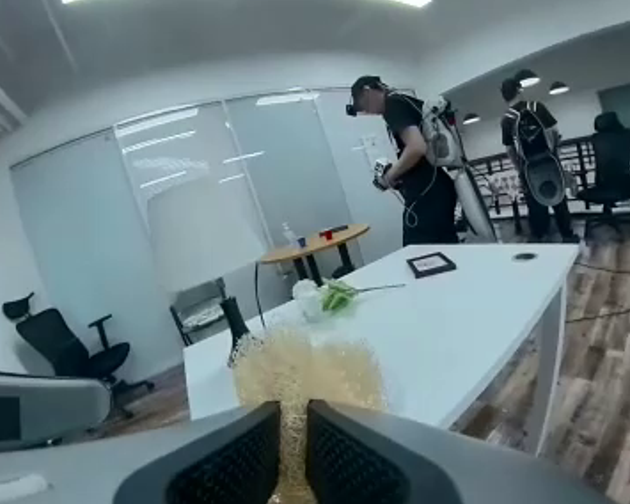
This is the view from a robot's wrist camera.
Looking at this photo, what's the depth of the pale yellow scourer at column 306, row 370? Relative to the camera, the pale yellow scourer at column 306, row 370 sits at a depth of 0.4 feet.
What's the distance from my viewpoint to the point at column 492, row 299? The camera is separated from the point at column 492, row 299 by 1.4 feet.
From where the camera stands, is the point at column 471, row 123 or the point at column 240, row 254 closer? Of the point at column 471, row 123 and the point at column 240, row 254, the lower depth value goes to the point at column 240, row 254.
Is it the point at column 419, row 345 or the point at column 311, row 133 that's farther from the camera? Of the pair the point at column 419, row 345 and the point at column 311, row 133, the one farther out is the point at column 311, row 133.
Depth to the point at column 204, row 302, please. In this image, the depth of the point at column 204, row 302 is roughly 6.9 feet.
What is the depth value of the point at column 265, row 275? From where the picture was taken, the point at column 265, row 275 is about 8.0 feet away.
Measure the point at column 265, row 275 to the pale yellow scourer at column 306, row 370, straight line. A string stretched from the point at column 265, row 275 to the pale yellow scourer at column 306, row 370 would measure 7.8 feet.
